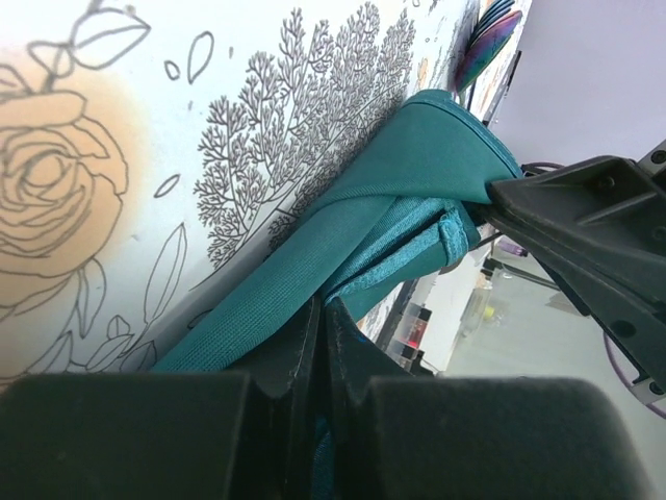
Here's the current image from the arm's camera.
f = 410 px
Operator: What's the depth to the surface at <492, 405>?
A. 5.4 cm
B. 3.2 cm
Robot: B.
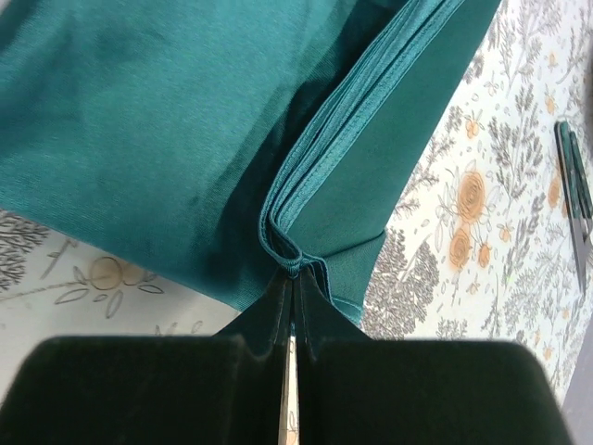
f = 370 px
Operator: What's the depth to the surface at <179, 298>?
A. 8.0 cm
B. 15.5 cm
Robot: B.
